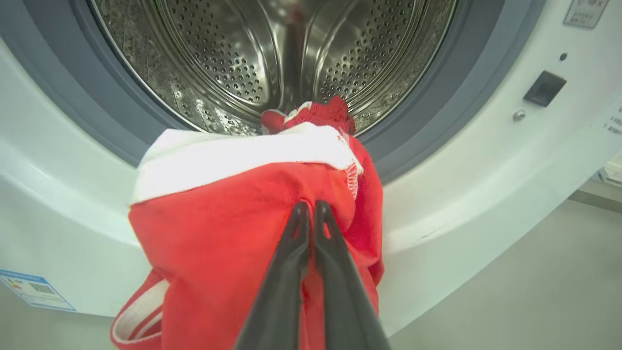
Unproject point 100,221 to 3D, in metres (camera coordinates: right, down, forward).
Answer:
(-0.203, 0.051, 0.222)

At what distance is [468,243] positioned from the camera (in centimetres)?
24.2

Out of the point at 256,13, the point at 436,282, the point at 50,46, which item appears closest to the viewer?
the point at 50,46

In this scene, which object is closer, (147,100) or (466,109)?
(466,109)

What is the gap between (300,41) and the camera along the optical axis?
43.9cm

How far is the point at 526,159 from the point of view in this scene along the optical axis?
18.7 centimetres

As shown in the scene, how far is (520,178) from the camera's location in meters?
0.191

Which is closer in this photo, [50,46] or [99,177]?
[50,46]

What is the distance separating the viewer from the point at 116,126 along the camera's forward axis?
0.178 meters

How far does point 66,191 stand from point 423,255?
1.175ft

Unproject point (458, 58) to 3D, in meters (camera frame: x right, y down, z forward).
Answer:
(0.105, -0.078, 0.162)

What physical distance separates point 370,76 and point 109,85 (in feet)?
1.385

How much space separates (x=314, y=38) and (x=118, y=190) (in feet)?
1.287

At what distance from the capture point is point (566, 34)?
5.39 inches

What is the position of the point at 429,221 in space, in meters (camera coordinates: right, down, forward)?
(0.119, 0.052, 0.231)

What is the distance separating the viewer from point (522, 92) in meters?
0.161

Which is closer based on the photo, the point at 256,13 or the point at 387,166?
the point at 387,166

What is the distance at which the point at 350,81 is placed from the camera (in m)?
0.485

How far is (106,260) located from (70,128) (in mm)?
167

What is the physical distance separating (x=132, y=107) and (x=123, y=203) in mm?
95

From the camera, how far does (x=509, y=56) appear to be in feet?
0.475

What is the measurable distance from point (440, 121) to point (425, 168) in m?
0.047

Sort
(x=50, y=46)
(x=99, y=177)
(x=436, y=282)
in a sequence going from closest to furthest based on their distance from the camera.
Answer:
(x=50, y=46) < (x=99, y=177) < (x=436, y=282)
